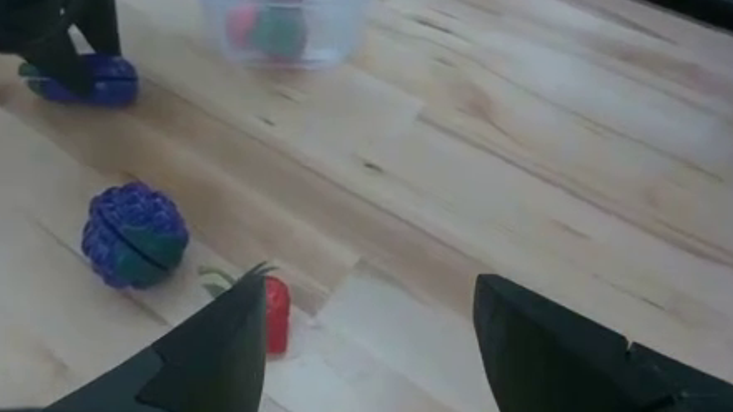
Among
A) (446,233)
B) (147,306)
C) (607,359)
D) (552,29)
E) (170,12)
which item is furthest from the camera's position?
(552,29)

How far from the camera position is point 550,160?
1.179ft

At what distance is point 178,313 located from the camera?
0.872 feet

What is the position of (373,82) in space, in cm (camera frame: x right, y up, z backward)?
(0.4, 8.8, -38.6)

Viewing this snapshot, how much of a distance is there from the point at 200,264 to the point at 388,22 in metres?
0.255

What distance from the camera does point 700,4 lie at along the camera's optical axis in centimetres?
46.9

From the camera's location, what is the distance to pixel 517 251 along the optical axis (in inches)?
12.42

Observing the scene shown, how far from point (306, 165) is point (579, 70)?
0.227 metres

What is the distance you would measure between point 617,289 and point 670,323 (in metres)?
0.030

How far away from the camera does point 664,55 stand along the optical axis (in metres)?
0.440

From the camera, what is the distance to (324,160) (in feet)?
1.114

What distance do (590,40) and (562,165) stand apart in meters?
0.146

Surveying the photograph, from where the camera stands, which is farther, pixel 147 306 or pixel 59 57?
pixel 59 57

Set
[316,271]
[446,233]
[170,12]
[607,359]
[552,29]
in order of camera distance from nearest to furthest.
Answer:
[607,359] < [316,271] < [446,233] < [170,12] < [552,29]

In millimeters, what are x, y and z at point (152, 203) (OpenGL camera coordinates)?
(-104, 1, -254)

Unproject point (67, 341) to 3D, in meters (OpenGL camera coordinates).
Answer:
(-0.145, -0.066, -0.250)

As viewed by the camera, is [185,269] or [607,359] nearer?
[607,359]

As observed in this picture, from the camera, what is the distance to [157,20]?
1.330ft

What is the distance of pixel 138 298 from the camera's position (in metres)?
0.268

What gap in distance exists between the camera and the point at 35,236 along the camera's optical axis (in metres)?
0.282

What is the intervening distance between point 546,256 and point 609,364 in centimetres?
25.6

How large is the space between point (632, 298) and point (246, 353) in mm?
278
